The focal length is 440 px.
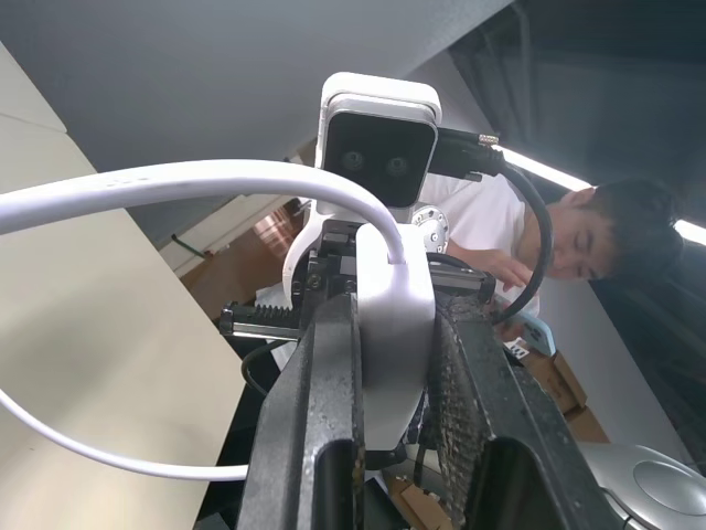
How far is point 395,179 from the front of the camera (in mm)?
172

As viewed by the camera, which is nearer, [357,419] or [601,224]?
[357,419]

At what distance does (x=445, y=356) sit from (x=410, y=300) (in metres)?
0.013

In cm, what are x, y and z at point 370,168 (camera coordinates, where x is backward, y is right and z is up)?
(-16.9, 0.7, 3.9)

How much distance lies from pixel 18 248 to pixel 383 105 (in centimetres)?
38.3

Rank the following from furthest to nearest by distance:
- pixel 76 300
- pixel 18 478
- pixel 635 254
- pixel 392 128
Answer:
pixel 635 254 → pixel 76 300 → pixel 18 478 → pixel 392 128

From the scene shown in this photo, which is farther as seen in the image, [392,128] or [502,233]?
[502,233]

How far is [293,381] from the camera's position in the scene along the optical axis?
0.069 m

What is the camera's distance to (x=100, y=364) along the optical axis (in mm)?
380

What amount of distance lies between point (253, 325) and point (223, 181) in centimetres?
12.9

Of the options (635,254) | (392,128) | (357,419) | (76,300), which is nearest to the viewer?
(357,419)

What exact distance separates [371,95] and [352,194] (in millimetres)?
94

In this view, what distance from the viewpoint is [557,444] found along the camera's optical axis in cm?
6.0

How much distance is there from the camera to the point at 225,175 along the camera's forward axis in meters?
0.063

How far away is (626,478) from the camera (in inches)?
10.45

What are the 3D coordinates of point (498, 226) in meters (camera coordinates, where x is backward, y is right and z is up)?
(-0.876, 0.298, 0.084)

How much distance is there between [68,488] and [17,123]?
1.479 ft

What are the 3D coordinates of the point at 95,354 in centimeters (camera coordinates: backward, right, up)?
(-38.2, -22.7, -7.7)

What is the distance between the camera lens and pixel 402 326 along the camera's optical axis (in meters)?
0.085

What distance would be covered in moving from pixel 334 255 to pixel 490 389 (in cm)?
11.2

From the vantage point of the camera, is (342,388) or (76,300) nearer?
(342,388)

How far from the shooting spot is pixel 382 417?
0.102 meters

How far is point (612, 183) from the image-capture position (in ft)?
2.653
